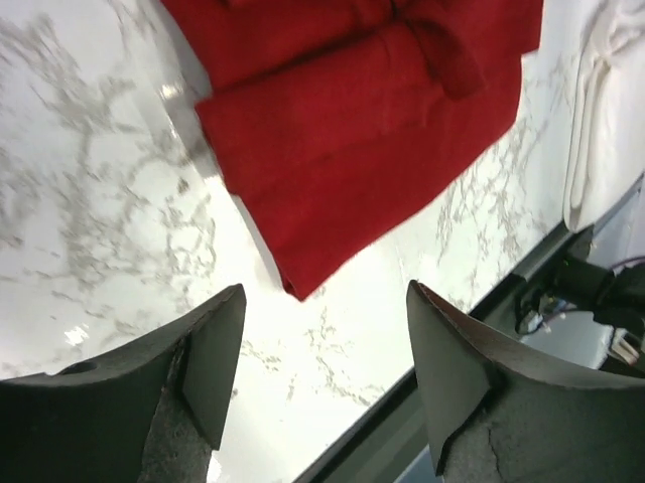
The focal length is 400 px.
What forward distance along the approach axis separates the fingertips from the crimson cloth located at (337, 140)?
105 millimetres
